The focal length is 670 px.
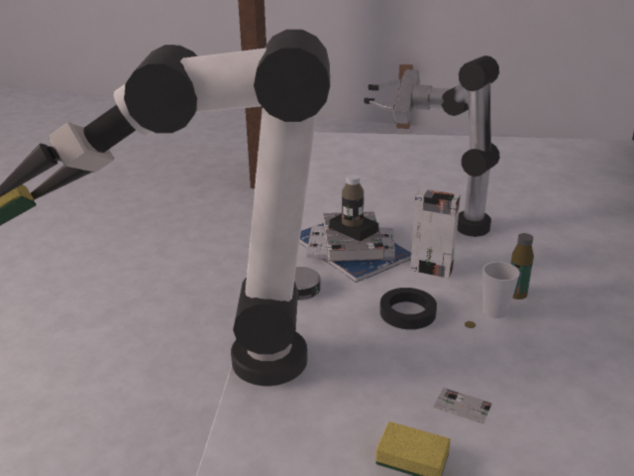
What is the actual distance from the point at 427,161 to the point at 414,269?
640mm

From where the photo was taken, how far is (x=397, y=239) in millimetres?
1626

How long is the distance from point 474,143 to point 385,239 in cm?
29.9

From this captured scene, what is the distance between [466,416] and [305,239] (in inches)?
25.13

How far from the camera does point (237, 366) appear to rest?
3.882 ft

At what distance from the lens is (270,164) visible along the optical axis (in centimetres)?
100.6

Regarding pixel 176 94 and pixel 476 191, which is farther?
pixel 476 191

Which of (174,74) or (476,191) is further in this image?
(476,191)

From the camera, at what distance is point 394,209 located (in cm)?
176.4

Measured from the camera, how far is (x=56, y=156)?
1012 millimetres

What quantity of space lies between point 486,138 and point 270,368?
0.745 meters

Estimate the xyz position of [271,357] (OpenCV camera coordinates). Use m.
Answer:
(-0.079, 0.208, 1.179)

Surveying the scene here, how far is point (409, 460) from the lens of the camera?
98.9 centimetres

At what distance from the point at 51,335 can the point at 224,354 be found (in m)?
0.615

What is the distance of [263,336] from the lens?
1135 millimetres

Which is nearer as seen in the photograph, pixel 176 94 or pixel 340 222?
pixel 176 94

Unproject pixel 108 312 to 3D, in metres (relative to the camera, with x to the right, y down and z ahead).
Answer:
(-0.747, 0.268, 2.428)

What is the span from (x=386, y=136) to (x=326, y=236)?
0.764 m

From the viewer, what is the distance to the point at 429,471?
98.4 cm

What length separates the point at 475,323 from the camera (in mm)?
1324

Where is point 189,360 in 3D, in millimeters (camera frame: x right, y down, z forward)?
(-412, 396, 2191)
